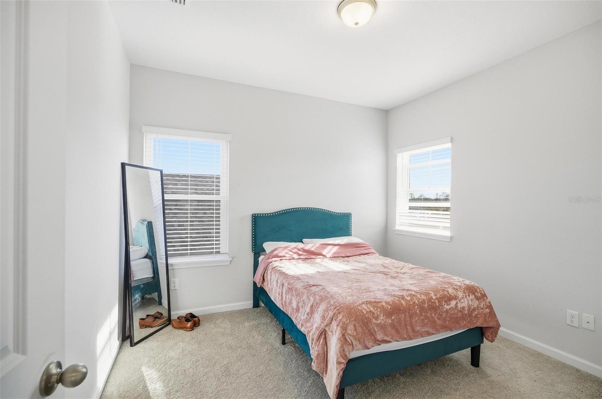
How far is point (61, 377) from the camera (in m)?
0.582
